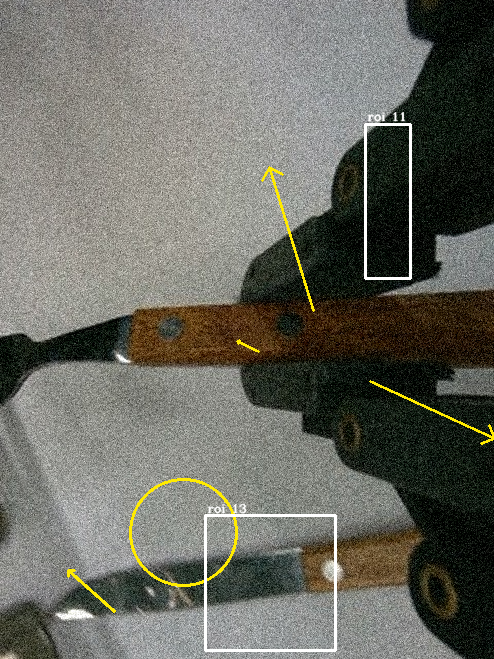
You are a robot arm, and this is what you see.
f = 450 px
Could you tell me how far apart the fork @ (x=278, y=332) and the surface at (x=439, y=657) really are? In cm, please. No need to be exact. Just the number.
11
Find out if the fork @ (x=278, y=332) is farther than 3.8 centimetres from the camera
Yes
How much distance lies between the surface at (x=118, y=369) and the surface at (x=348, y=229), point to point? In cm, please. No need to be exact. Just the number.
13
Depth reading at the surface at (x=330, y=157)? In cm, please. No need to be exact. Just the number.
16
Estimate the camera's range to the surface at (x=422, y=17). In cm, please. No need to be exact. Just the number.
6
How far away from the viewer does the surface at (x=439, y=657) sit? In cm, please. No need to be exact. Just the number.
12
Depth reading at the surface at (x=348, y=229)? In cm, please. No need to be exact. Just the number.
7
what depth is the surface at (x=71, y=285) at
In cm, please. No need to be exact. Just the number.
19
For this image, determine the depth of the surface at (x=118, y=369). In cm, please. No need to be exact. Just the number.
18
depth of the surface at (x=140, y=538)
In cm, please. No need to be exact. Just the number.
16
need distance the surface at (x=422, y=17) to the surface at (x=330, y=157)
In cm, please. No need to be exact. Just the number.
11
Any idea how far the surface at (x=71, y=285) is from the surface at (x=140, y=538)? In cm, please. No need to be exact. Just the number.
11
